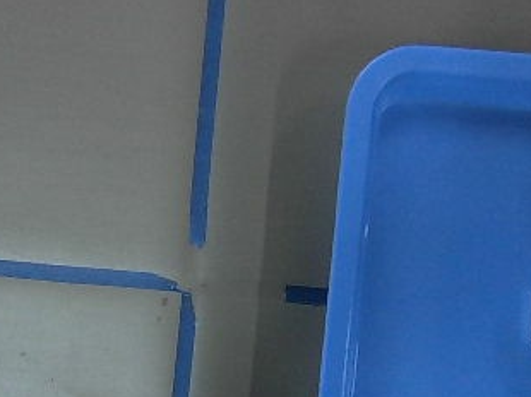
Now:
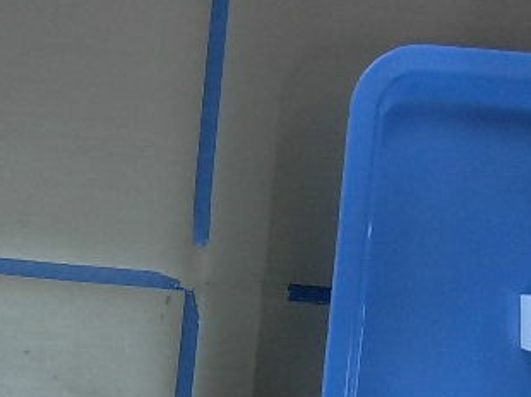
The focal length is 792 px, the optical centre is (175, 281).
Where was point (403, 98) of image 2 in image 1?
[399, 99]
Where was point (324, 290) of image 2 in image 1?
[321, 291]
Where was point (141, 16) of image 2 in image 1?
[137, 17]
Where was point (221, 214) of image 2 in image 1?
[218, 216]
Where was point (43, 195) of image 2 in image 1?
[40, 197]
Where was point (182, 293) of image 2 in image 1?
[179, 295]
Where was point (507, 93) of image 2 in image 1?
[504, 94]
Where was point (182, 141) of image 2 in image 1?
[179, 142]
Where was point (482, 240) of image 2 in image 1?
[478, 241]
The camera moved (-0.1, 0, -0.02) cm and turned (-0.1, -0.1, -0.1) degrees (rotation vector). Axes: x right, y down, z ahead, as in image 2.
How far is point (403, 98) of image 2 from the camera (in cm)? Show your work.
Same point in image 1: (399, 99)
Lens distortion: small
Corrected for the turn = (399, 99) rotated by (0.1, 0.1, 0.1) degrees = (401, 98)
Parallax in x = 401 - 403 = -2 px, too small to triangulate
Depth by eye ≈ 45.8 cm
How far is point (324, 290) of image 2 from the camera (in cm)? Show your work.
Same point in image 1: (321, 291)
Lens distortion: small
Corrected for the turn = (321, 291) rotated by (0.1, 0.1, 0.1) degrees = (322, 290)
Parallax in x = 322 - 324 = -2 px, too small to triangulate
Depth by eye ≈ 47.0 cm
